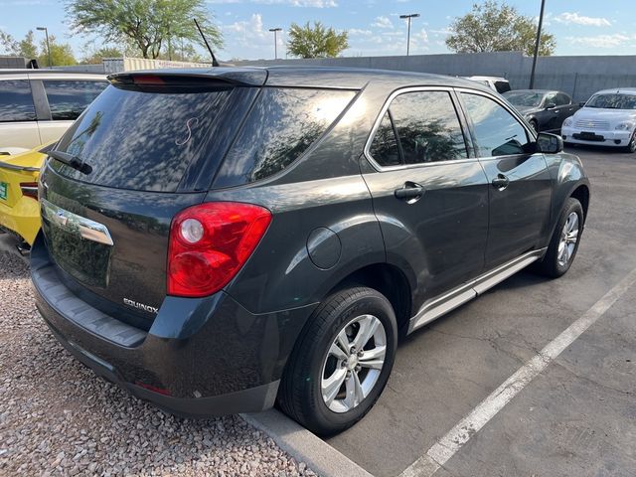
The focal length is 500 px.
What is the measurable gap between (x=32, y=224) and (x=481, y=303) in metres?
3.70

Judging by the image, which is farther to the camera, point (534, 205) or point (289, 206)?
point (534, 205)

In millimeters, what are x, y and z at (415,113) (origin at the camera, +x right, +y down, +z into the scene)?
(562, -716, 2867)

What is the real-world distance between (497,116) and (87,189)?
2771mm

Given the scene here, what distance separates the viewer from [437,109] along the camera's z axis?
3.05 meters

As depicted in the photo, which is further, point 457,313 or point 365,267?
point 457,313

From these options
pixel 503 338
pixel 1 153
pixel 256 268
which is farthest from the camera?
pixel 1 153

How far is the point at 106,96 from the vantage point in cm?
267

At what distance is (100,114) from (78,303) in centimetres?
97

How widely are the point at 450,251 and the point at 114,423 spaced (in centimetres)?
204

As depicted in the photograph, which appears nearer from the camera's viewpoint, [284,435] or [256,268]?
[256,268]

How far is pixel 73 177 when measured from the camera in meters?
2.41

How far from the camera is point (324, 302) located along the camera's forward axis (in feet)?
7.38

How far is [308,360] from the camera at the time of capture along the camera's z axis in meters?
2.20

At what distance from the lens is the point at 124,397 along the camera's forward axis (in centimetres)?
268

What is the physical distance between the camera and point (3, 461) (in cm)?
220

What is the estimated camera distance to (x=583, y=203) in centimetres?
484

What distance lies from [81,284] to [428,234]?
5.89 feet

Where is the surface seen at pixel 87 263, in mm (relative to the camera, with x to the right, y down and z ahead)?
(-1066, 117, 2314)

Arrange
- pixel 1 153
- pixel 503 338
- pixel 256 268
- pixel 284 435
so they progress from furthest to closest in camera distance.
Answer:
pixel 1 153 → pixel 503 338 → pixel 284 435 → pixel 256 268

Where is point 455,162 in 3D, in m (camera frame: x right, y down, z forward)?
(0.84, -0.47, 3.06)

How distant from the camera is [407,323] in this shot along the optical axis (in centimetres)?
286

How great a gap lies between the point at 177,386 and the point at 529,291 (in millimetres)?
3340
